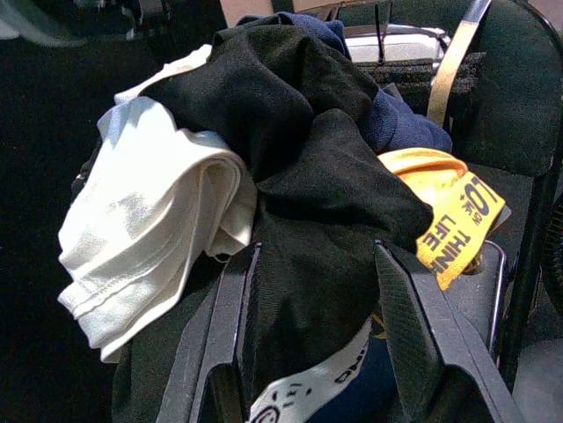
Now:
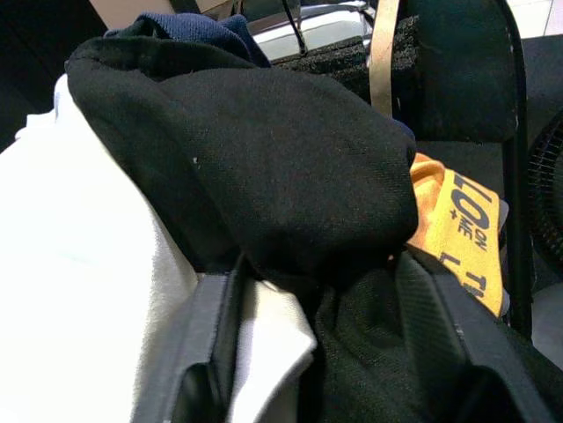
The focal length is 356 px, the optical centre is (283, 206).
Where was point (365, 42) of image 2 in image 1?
[434, 65]
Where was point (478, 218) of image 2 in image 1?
[481, 207]
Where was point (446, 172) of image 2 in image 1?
[468, 172]
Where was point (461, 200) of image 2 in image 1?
[472, 192]
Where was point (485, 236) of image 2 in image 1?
[481, 218]
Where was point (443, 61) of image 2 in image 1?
[499, 95]
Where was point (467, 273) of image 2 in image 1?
[458, 230]
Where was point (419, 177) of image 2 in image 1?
[443, 167]
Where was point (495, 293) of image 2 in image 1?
[474, 250]
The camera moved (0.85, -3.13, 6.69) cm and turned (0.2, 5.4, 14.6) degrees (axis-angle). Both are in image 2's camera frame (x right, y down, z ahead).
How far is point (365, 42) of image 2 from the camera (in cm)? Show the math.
Match in image 1: (434, 65)
Lens distortion: small
Without the rotation = (434, 65) rotated by (-0.2, -5.4, -14.6) degrees = (358, 42)
Disparity in x = 358 − 365 = -7 px, too small to triangulate
Depth by eye ≈ 28.5 cm
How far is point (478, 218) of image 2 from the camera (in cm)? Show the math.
Match in image 1: (481, 207)
Lens distortion: small
Without the rotation = (481, 207) rotated by (-0.2, -5.4, -14.6) degrees = (434, 165)
Disparity in y = 165 − 218 = -53 px
Pixels from centre = 165 − 206 = -41 px
Depth = (focal length × move down − pixels from centre × move ahead) ÷ disparity = (356 × (-3.13) − (-41) × 6.69) ÷ (-53) = (-1114.28 − (-274.29)) ÷ (-53) = -839.99 ÷ (-53) = 15.8 cm
